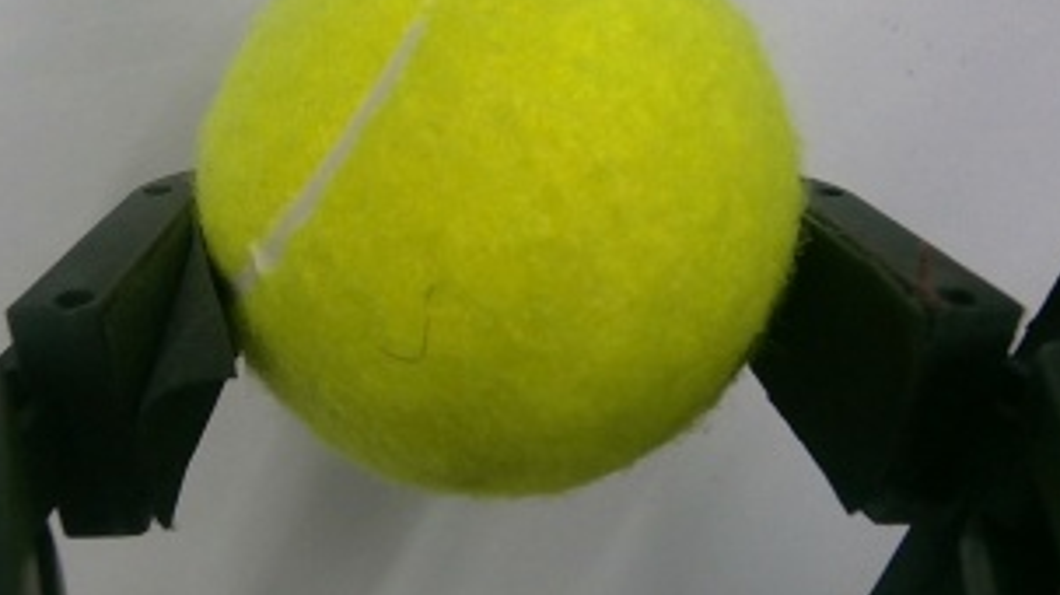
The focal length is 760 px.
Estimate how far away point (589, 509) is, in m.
0.156
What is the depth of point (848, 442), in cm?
8.6
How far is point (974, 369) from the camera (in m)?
0.075
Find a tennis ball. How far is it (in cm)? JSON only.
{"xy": [498, 187], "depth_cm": 6.5}
